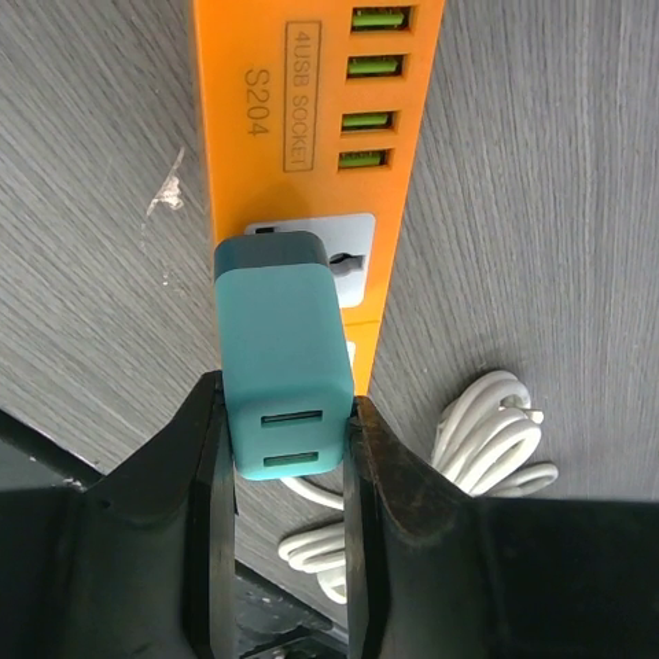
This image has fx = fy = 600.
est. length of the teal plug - 5.3 cm.
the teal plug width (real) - 2.4 cm.
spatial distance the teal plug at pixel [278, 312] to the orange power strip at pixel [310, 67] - 4.8 cm.
